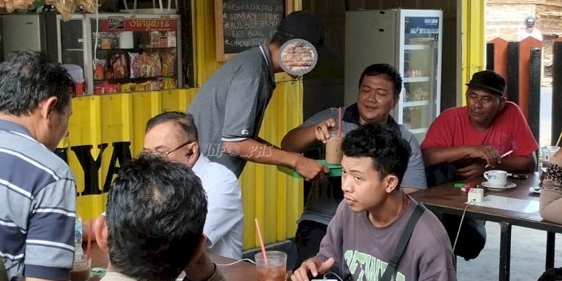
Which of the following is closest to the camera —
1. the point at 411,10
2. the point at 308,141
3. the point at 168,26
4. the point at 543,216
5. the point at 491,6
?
the point at 543,216

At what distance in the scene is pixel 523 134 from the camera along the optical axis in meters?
5.75

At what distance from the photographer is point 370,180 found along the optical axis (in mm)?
3423

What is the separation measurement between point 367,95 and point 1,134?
2969 mm

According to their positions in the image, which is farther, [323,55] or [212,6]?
[212,6]

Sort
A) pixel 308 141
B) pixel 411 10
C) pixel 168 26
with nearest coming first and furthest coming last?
pixel 308 141 < pixel 168 26 < pixel 411 10

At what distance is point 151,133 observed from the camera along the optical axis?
343 centimetres

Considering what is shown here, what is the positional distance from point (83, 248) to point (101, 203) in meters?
2.15

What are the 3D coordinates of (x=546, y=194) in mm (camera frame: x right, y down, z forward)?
(1275, 260, 4259)

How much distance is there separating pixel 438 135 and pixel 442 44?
12.5ft

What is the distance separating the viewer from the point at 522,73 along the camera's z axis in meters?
11.4

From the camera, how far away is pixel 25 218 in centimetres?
225

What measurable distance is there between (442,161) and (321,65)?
408 cm

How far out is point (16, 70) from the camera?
2.45 metres

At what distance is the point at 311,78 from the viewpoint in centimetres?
926

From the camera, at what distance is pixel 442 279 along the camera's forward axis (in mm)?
3241

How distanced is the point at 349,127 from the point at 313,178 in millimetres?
670

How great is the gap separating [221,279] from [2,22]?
174 inches

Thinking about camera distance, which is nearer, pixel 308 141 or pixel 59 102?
pixel 59 102

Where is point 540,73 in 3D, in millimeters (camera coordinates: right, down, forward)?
(3284, -848, 11246)

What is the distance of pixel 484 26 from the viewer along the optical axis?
30.9ft

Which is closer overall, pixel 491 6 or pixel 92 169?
pixel 92 169

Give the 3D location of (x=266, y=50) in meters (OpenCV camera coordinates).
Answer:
(-0.08, -0.50, 4.83)
